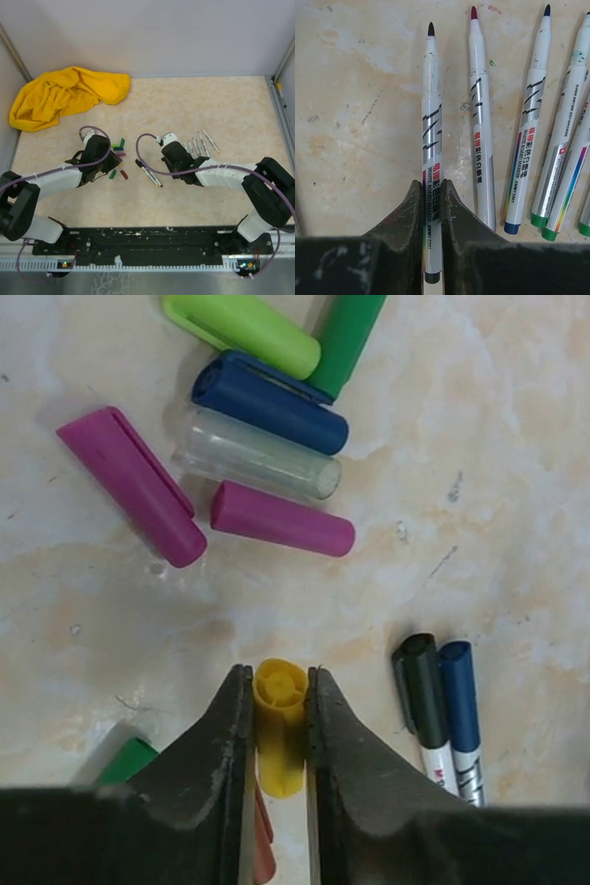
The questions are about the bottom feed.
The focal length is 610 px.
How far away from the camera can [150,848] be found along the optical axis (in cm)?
4.1

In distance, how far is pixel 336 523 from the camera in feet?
0.539

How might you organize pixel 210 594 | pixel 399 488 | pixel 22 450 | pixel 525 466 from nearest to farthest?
1. pixel 22 450
2. pixel 210 594
3. pixel 399 488
4. pixel 525 466

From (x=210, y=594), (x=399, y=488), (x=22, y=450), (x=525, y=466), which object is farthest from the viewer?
(x=525, y=466)

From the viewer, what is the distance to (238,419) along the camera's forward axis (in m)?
0.148

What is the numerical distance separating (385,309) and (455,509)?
66 millimetres

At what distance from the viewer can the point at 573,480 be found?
233 millimetres

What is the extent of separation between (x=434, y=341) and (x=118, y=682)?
13.4 centimetres

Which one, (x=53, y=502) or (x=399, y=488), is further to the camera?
(x=399, y=488)

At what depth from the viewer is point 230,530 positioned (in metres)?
0.151

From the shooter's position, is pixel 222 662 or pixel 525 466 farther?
pixel 525 466

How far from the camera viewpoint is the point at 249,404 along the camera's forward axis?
0.144 metres

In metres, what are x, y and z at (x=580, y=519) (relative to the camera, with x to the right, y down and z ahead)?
(0.112, -0.028, 0.241)

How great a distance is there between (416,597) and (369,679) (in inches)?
1.22

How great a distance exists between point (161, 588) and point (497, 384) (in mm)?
128

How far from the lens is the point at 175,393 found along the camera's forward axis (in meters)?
0.145

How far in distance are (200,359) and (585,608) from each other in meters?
0.191

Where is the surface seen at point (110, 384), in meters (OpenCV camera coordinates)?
(-0.041, -0.046, 0.137)

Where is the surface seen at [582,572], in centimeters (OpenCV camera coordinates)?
(11.6, -0.7, 25.0)

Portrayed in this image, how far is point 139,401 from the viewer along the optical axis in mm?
141

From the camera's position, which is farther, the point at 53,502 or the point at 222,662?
the point at 222,662

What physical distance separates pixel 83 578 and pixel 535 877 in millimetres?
129

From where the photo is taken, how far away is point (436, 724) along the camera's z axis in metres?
0.206
